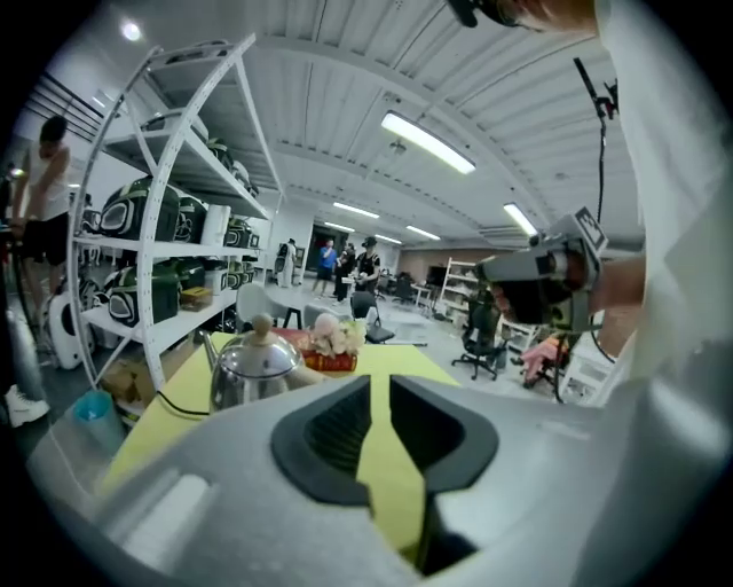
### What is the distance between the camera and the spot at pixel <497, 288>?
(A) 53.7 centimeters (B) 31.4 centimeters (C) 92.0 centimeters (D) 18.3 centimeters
(D)

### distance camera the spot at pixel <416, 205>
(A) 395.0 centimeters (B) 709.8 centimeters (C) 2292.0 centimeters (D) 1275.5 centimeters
(A)

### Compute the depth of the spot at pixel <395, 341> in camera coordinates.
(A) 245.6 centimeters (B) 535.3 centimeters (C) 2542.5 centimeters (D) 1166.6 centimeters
(A)

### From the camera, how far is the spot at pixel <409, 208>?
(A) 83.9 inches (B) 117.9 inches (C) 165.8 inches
(C)

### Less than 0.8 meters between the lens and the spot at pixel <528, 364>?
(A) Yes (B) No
(B)

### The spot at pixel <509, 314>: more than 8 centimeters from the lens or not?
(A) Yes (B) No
(A)

